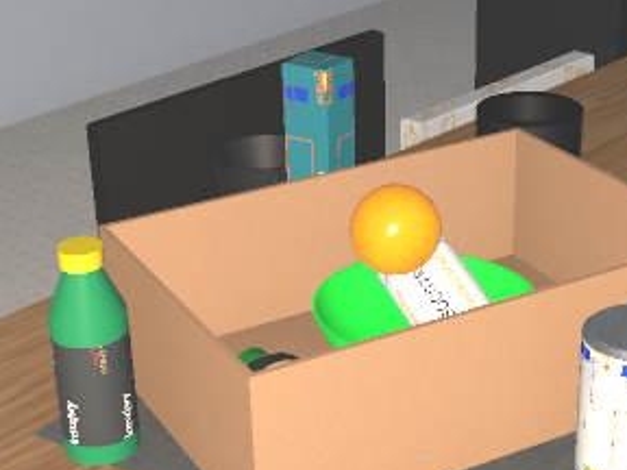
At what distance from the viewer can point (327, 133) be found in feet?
3.754

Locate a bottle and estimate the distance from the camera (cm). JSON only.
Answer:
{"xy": [92, 357], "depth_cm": 94.5}

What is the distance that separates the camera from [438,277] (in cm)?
105.2

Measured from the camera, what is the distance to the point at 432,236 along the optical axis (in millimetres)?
1021

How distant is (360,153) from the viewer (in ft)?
9.107

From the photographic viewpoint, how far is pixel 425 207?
1019 millimetres

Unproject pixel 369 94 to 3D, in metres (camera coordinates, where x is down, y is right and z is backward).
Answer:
(-0.271, 0.108, -2.746)

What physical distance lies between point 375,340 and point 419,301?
0.573 feet

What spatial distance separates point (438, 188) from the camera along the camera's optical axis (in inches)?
46.85

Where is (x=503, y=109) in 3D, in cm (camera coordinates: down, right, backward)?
(-13.2, 20.2, -150.0)

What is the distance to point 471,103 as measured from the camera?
223.5 centimetres

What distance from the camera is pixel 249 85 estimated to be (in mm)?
2511
